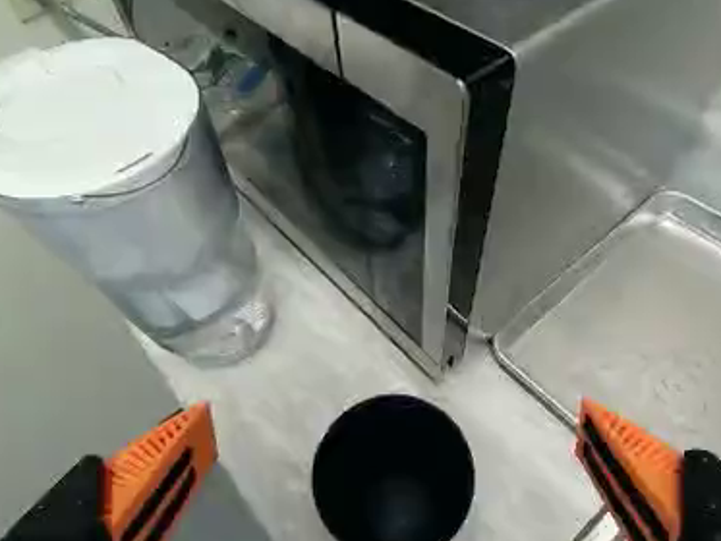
Which of point (196, 149) and point (314, 213) is at the greater distance from the camera?
Options: point (196, 149) | point (314, 213)
point (314, 213)
Estimate the distance that separates point (462, 370) and point (314, 213).
Options: 16.9 inches | 34.7 inches | 4.0 inches | 8.2 inches
8.2 inches
What depth does the camera see point (462, 370) at?
Options: 17.6 inches | 26.4 inches | 39.5 inches | 59.1 inches
17.6 inches
From where this photo was taken, how far away is point (163, 87)?
Options: 6.2 inches | 24.8 inches | 12.4 inches | 49.6 inches
12.4 inches
how far is point (64, 113) from point (346, 35) in real life
Options: 4.4 inches | 7.9 inches
7.9 inches
From where this photo was taken, how far away is point (346, 35)?
Options: 13.7 inches | 9.0 inches
9.0 inches
Which of these two is further from the camera: point (64, 113), point (153, 460)?
Options: point (153, 460) | point (64, 113)
point (64, 113)
So how far is point (196, 149) from point (163, 87)?
Options: 1.0 inches | 2.1 inches
2.1 inches
